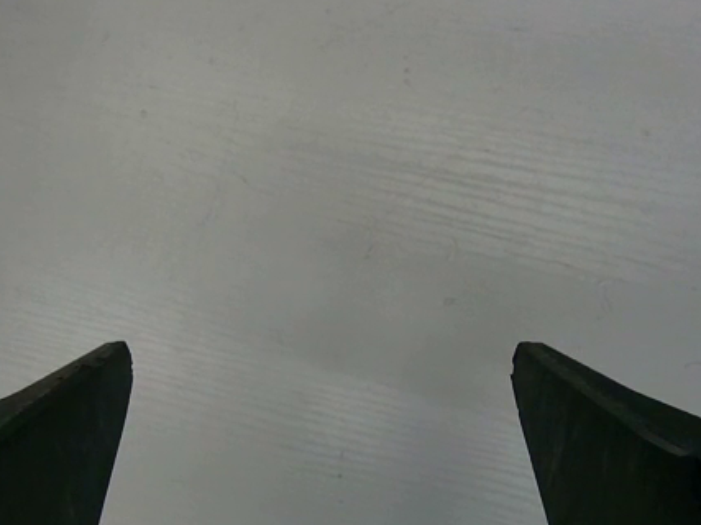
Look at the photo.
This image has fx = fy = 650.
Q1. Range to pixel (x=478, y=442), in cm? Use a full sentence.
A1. The camera is separated from pixel (x=478, y=442) by 26.7 cm.

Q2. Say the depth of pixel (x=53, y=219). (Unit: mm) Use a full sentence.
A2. From where the picture was taken, pixel (x=53, y=219) is about 298 mm away.

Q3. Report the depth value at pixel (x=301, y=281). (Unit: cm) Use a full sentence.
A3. Pixel (x=301, y=281) is at a depth of 28.0 cm.

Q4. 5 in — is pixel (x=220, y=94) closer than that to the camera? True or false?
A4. false

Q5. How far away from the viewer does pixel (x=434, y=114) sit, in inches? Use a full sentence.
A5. From where the picture was taken, pixel (x=434, y=114) is about 10.8 in away.

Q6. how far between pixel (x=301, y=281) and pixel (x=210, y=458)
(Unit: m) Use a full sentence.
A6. distance from pixel (x=301, y=281) to pixel (x=210, y=458) is roughly 0.088 m

